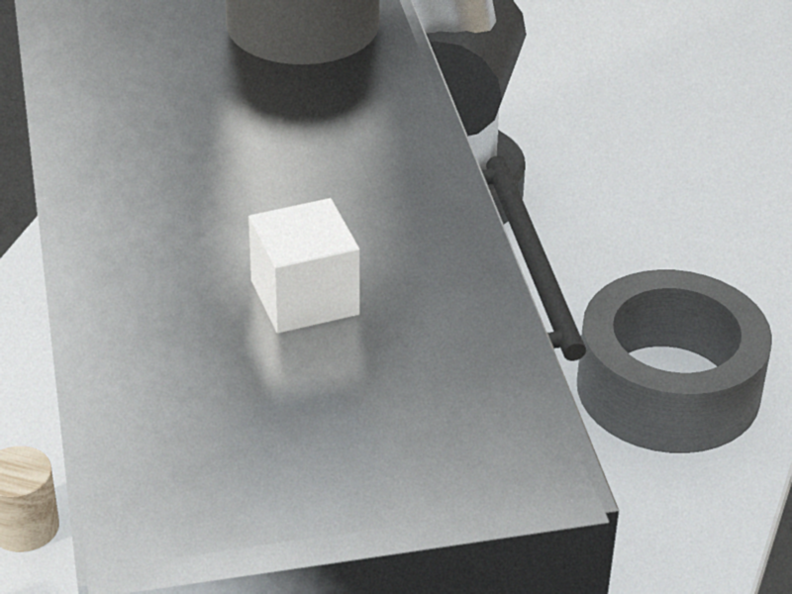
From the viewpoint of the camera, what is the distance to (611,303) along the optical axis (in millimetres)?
1141

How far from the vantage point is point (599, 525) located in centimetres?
68.6

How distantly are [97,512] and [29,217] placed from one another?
2.015 m

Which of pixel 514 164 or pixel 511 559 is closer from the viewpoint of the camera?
pixel 511 559

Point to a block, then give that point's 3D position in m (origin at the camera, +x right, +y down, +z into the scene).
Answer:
(304, 265), at (-0.036, -0.012, 0.745)

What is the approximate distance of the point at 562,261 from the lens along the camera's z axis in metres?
1.246

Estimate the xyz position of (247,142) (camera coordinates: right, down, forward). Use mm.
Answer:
(-67, -71, 862)

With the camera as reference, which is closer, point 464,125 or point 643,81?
point 464,125

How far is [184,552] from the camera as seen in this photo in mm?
672

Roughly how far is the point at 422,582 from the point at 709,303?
19.98 inches

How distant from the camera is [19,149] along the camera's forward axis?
9.096 ft

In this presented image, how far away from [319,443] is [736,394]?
1.443ft

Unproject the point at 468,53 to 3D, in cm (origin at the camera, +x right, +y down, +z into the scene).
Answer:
(4.5, -15.0, 117.3)

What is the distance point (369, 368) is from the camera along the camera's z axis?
747 mm

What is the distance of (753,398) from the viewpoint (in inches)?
43.81

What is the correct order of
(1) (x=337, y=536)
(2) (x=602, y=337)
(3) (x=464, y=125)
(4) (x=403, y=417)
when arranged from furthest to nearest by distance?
(3) (x=464, y=125)
(2) (x=602, y=337)
(4) (x=403, y=417)
(1) (x=337, y=536)

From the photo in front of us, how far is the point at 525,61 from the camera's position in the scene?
4.682ft

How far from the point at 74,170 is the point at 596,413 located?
1.331ft
